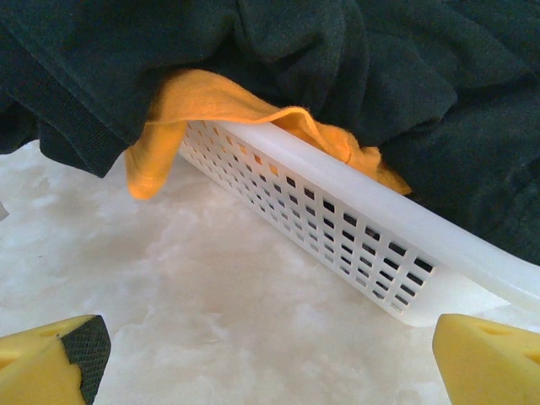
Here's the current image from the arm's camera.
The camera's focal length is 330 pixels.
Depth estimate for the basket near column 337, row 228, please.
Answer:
About 0.146 m from the camera.
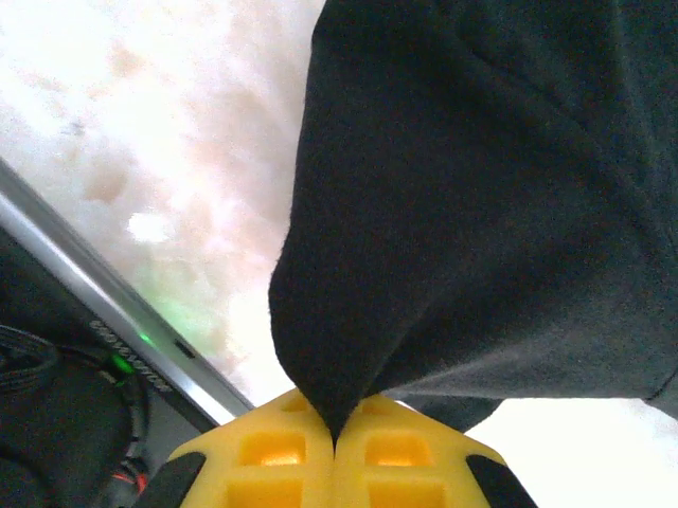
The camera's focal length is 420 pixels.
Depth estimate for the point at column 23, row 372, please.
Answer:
About 0.143 m from the camera.
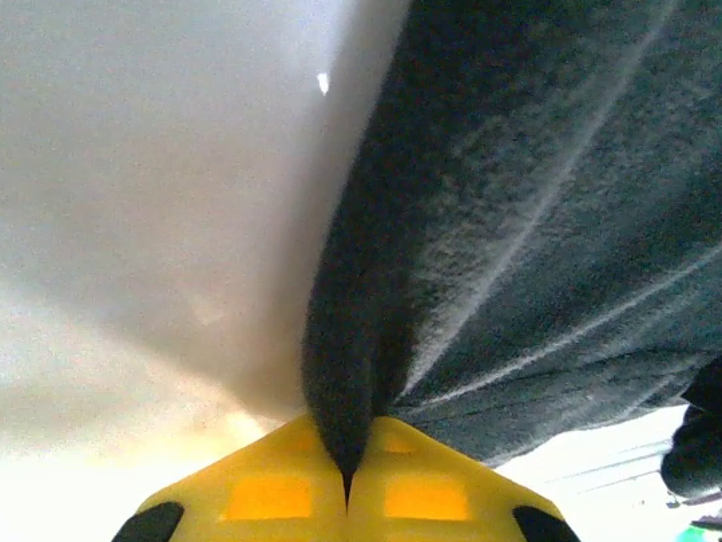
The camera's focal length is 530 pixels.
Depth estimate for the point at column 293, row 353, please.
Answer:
About 0.084 m from the camera.
